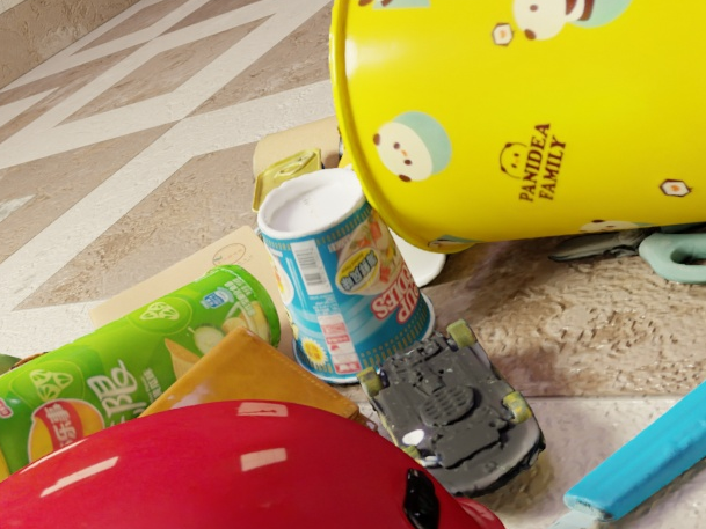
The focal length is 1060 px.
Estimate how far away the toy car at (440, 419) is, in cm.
55.3
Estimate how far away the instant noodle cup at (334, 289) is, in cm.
67.0
